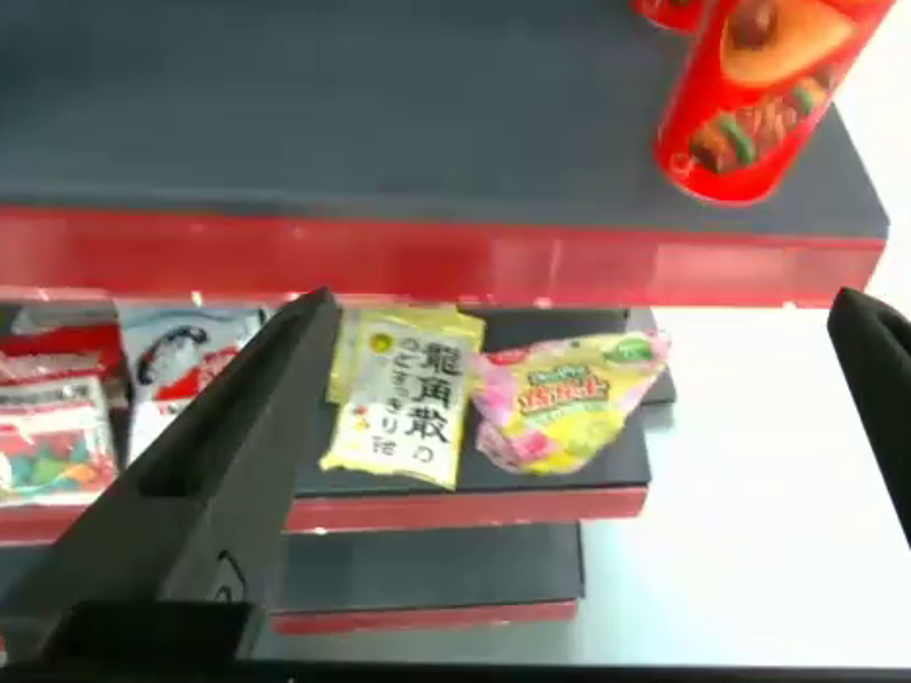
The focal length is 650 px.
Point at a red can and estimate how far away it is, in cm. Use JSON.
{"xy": [787, 32], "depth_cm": 24.0}
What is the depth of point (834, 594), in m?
1.249
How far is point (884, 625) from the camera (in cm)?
123.7
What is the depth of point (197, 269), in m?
0.273
